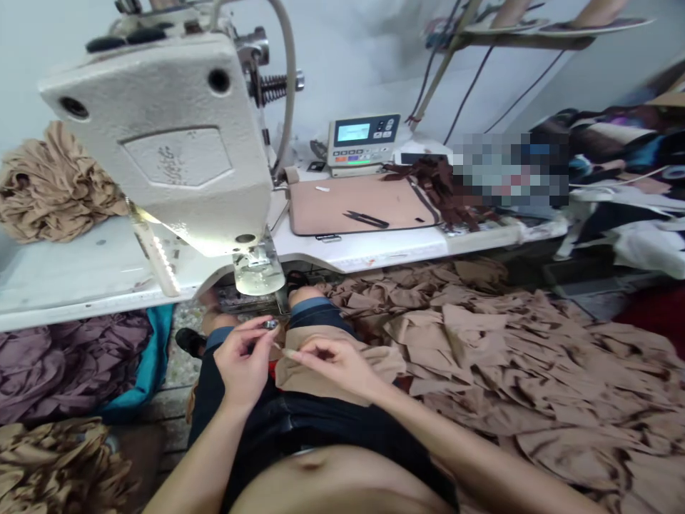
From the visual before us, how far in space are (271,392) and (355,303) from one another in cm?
59.0

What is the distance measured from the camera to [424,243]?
0.529m

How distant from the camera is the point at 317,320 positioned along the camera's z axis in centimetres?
54.4

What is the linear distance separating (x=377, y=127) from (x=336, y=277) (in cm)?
94.7

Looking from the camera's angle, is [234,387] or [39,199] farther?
[39,199]

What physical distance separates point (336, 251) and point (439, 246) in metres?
0.205

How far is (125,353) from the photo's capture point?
817 mm

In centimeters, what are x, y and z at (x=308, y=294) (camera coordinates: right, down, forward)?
(-8.4, 12.7, 57.3)

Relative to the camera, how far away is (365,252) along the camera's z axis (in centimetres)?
49.6

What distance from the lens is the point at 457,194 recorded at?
62.5cm

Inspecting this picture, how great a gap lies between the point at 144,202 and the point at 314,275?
3.531 feet

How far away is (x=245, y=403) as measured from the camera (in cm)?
27.5

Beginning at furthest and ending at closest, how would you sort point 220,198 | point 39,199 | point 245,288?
point 39,199
point 245,288
point 220,198

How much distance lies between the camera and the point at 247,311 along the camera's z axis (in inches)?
42.26

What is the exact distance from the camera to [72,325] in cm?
64.1

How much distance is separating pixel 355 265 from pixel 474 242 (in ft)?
0.795

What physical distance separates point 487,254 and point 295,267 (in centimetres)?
97.7

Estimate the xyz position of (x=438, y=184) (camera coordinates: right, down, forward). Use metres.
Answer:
(0.204, -0.218, 0.603)

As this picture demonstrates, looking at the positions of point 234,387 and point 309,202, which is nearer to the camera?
point 234,387

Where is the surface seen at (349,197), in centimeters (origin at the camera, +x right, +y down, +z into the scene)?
(1.3, -18.9, 57.0)

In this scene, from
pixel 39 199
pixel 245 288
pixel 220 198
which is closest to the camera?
pixel 220 198

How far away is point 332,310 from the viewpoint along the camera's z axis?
553 mm
